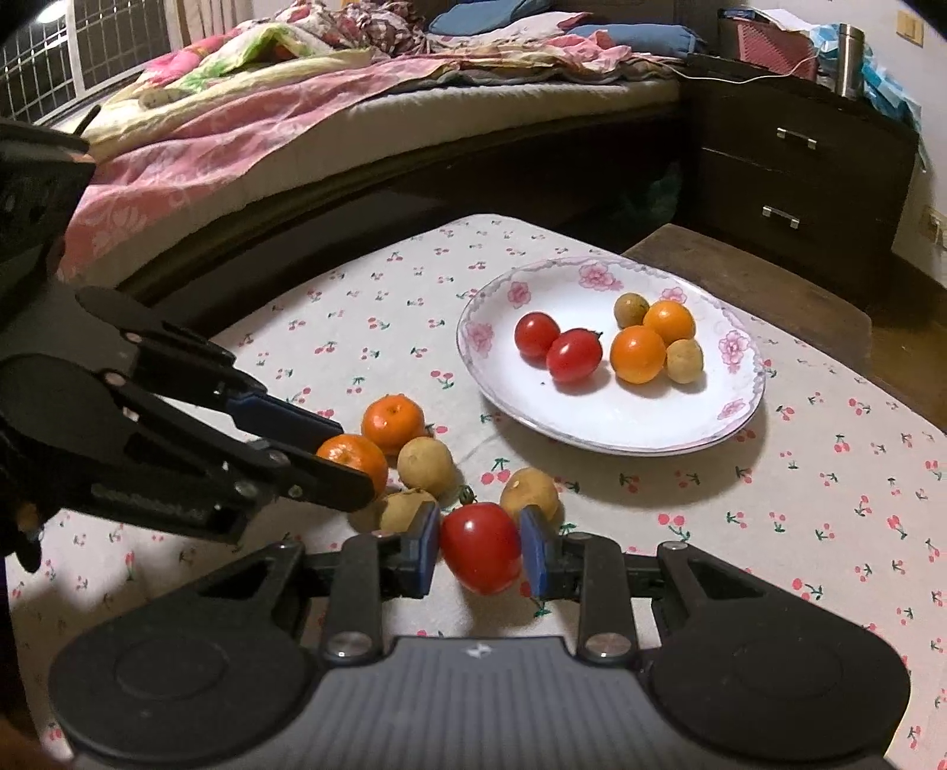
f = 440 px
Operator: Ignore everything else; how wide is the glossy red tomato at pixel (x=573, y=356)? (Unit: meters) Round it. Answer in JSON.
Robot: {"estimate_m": 0.03}
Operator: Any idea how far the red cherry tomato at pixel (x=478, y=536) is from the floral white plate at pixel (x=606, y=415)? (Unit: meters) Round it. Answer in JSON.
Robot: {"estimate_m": 0.12}
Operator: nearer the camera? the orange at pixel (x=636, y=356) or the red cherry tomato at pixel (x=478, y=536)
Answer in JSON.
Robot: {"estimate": "red cherry tomato"}
